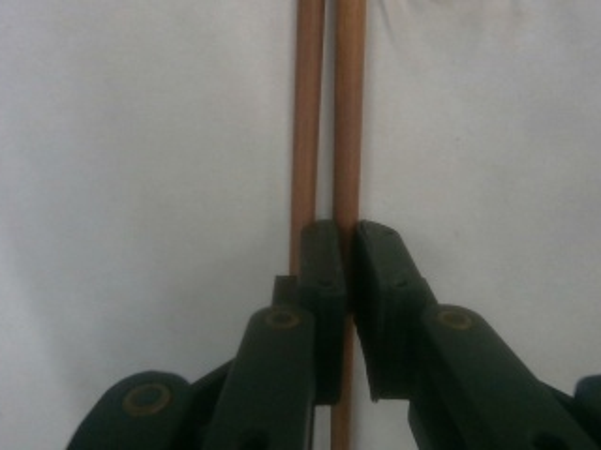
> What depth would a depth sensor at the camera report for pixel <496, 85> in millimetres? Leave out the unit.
108
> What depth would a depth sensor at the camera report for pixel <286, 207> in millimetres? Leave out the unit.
110
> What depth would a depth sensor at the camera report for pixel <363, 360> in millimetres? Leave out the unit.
96
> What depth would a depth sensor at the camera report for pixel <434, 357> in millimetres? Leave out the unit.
61
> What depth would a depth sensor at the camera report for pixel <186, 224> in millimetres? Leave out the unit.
113
